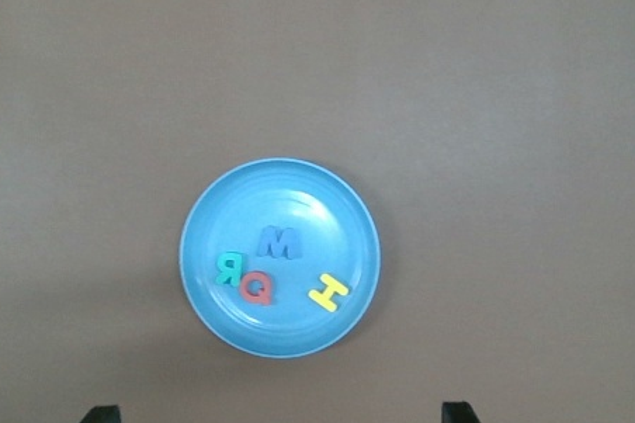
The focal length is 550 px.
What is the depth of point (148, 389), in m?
0.569
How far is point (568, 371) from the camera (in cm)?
55.0
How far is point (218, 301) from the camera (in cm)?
55.1
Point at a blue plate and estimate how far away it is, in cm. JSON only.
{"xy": [280, 256], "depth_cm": 55.1}
